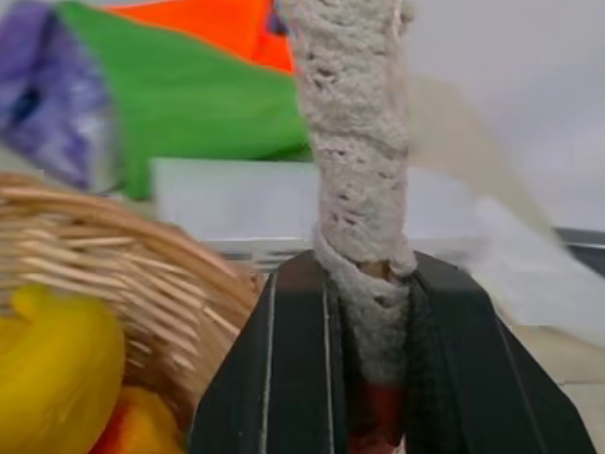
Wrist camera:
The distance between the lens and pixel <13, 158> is 15.3 in.
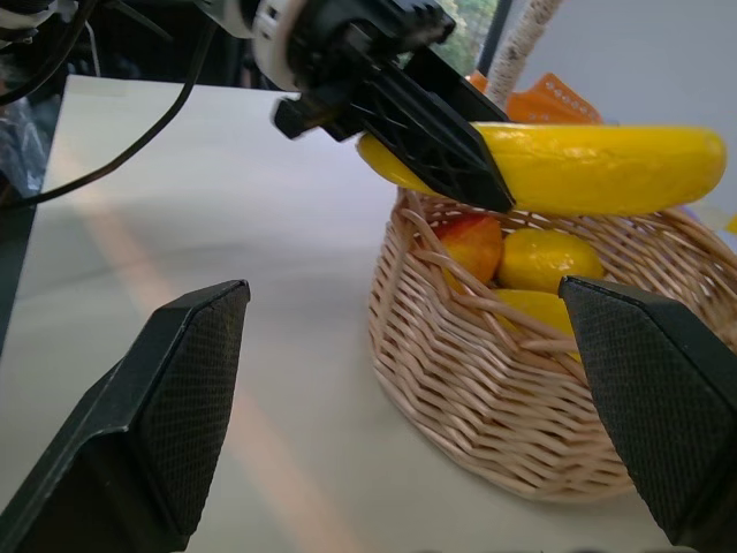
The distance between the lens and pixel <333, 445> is 8.7 in.
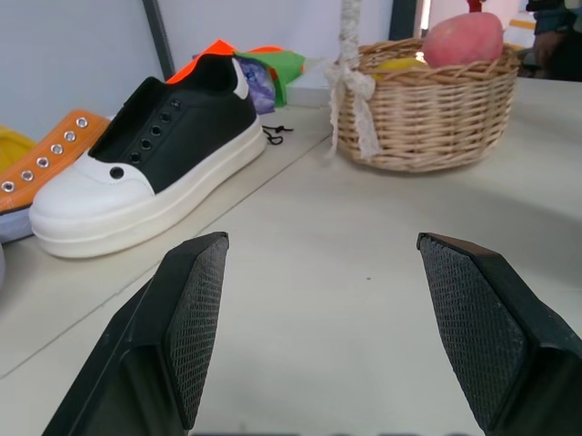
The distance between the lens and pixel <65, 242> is 11.9 in.
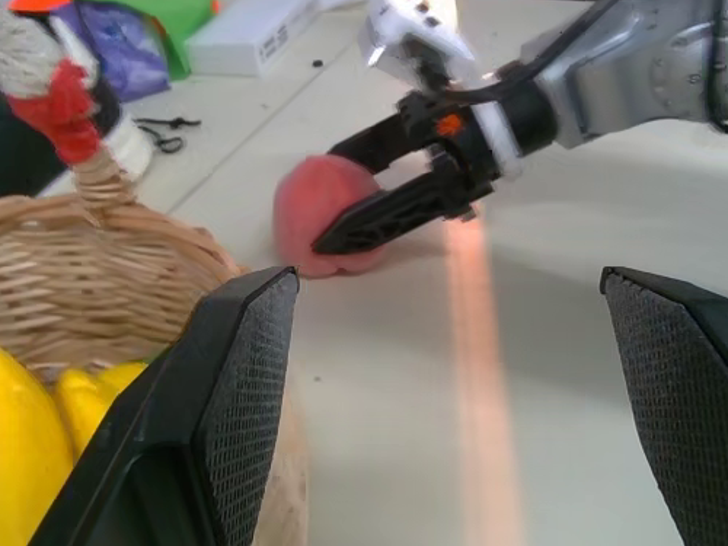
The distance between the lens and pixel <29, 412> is 8.1 in.
